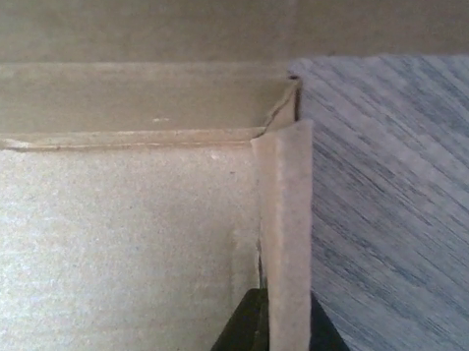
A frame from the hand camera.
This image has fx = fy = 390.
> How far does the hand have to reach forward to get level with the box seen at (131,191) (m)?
About 0.016 metres.
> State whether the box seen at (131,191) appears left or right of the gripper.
Left.
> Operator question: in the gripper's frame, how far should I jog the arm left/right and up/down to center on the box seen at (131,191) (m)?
Left: 0.038 metres and up: 0.025 metres.
